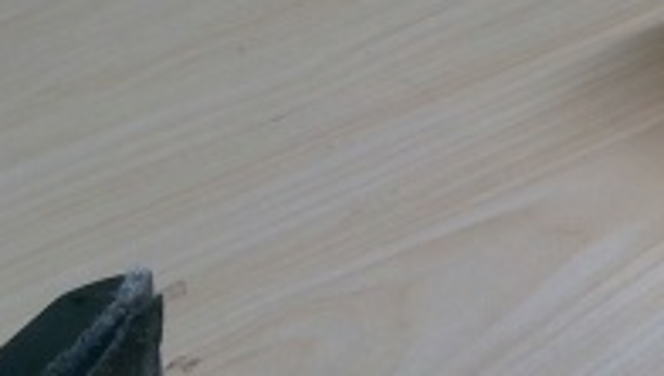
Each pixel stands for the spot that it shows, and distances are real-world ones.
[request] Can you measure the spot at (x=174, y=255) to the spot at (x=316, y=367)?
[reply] ~0.063 meters
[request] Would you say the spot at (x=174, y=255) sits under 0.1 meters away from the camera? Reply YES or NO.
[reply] NO
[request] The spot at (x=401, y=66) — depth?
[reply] ~0.285 meters
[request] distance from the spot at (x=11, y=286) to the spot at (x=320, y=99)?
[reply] ~0.122 meters
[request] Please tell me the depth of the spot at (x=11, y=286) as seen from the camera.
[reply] ~0.227 meters
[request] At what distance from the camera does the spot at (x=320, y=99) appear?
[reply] ~0.276 meters
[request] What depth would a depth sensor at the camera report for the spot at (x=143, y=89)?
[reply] ~0.297 meters
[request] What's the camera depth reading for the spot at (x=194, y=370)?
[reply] ~0.193 meters
